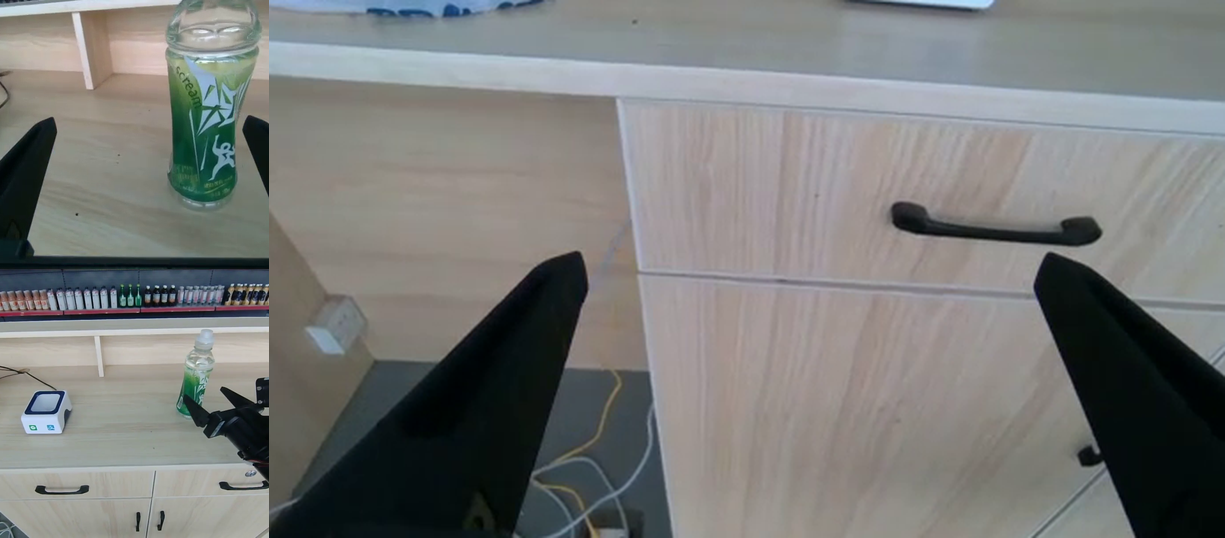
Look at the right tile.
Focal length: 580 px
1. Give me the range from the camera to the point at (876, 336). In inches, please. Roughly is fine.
18 inches.
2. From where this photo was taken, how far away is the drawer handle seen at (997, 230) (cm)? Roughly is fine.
35 centimetres.
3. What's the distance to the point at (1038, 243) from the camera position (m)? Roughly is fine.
0.36 metres.
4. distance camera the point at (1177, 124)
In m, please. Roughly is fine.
0.32 metres.
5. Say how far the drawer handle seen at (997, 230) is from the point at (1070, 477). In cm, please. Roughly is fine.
37 centimetres.
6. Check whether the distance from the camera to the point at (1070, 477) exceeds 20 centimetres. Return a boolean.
True
